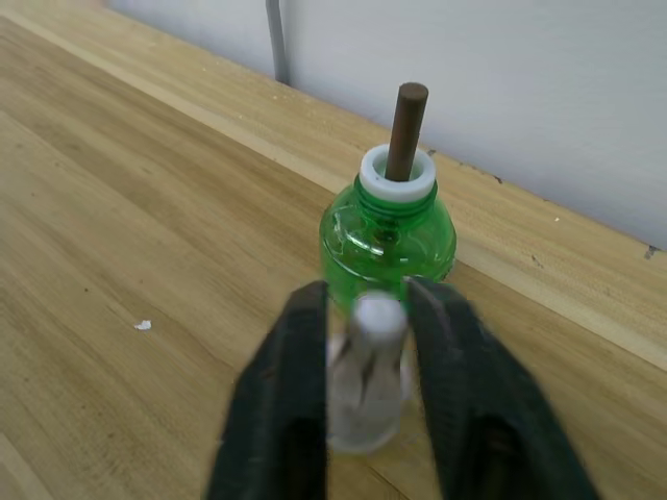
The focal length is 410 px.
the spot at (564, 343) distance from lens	135 mm
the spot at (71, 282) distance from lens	145 mm
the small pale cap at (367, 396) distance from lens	98 mm
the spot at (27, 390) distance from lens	120 mm
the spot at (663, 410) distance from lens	122 mm
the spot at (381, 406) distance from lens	100 mm
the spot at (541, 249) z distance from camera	162 mm
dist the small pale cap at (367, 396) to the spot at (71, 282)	115 mm
